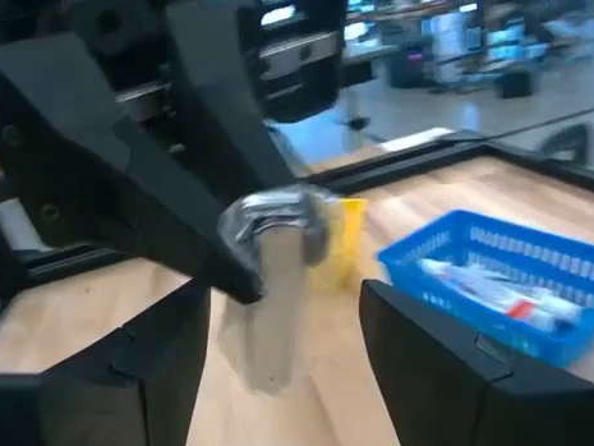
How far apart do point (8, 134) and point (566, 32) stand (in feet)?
16.788

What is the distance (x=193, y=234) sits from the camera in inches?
3.38

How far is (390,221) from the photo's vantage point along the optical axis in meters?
0.537

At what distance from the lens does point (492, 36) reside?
13.479 feet

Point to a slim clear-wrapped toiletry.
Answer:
(277, 290)

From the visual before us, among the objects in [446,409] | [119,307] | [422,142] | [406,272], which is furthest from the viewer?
[422,142]

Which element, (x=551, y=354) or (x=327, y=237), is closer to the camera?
(x=327, y=237)

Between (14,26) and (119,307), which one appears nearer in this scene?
(14,26)

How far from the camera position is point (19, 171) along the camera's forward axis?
10.2cm

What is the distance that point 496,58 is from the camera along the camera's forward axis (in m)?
4.104

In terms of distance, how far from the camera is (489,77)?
3.910 metres

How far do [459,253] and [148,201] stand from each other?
0.382 metres

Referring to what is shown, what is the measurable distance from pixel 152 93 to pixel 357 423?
0.846 ft

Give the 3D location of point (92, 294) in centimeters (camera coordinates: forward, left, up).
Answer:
(50.2, 25.9, -9.1)

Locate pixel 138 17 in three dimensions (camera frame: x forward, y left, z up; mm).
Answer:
(119, 47, 61)

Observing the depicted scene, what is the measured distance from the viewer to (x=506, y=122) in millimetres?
3163

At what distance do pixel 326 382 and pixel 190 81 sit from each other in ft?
0.904

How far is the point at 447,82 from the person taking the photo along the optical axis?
13.526 feet
